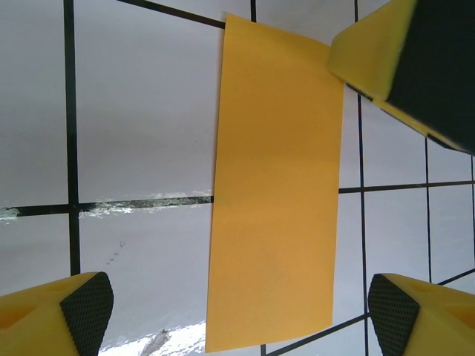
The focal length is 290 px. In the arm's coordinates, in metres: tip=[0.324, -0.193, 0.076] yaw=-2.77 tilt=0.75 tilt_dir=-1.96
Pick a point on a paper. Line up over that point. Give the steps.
Paper: pixel (274, 233)
Where the gripper would land: (169, 252)
Gap right in the image: about 0.068 m
Gap up in the image: about 0.005 m
Image right, in the arm's axes = (cos(yaw), sin(yaw)) = (cos(-2.77), sin(-2.77)) = (-0.932, -0.363)
Image up, in the arm's axes = (-sin(yaw), cos(yaw)) = (0.363, -0.932)
Move = gap right * image right + gap up * image up = 0.068 * (-0.932, -0.363) + 0.005 * (0.363, -0.932) = (-0.062, -0.029) m
Target = tip + move = (0.324, -0.193) + (-0.062, -0.029) = (0.262, -0.222) m
Distance to move = sqrt((-0.062)^2 + (-0.029)^2) = 0.068 m
Lined up before moving (within 0.02 m)? 0.068 >= 0.02, so no
